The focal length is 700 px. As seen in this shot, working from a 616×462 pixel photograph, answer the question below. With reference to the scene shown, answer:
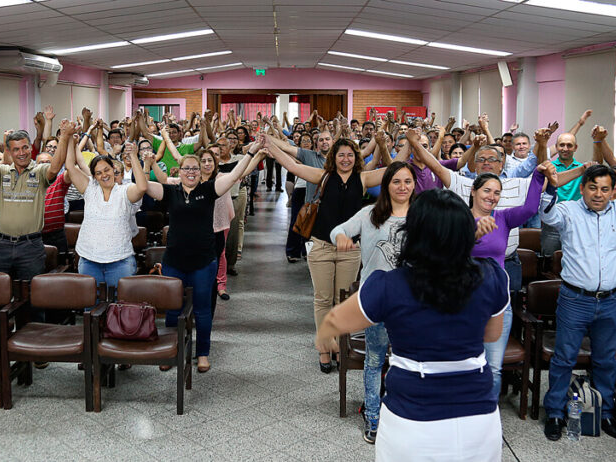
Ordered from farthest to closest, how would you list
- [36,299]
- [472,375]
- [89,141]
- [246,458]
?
[89,141] > [36,299] > [246,458] > [472,375]

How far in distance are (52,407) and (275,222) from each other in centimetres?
837

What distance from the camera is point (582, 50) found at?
34.1 feet

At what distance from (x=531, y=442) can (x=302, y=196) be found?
5371mm

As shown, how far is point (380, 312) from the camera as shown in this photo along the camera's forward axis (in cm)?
212

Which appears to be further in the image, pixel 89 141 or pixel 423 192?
pixel 89 141

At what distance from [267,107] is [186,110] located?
2.44 meters

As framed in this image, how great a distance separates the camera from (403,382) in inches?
85.5

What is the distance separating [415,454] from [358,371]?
118 inches

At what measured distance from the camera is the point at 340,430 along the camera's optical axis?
4105 mm

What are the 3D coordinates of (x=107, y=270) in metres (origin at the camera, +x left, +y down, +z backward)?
(1.42, 0.28, -4.89)

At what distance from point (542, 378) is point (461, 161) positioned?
247 cm

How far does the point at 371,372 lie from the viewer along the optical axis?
13.1 feet

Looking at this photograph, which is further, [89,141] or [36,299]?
[89,141]

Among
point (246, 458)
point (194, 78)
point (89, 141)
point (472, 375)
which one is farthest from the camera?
point (194, 78)

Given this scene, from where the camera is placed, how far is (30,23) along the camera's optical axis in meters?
7.94

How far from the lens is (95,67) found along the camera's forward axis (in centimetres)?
1444

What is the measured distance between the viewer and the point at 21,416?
13.7 ft

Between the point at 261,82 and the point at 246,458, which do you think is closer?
the point at 246,458

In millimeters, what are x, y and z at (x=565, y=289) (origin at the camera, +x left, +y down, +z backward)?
(-1476, 336, -4138)

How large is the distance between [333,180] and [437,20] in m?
4.52

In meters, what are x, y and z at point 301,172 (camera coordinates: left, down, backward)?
(0.05, -0.41, -4.95)

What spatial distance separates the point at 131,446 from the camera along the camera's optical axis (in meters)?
3.81
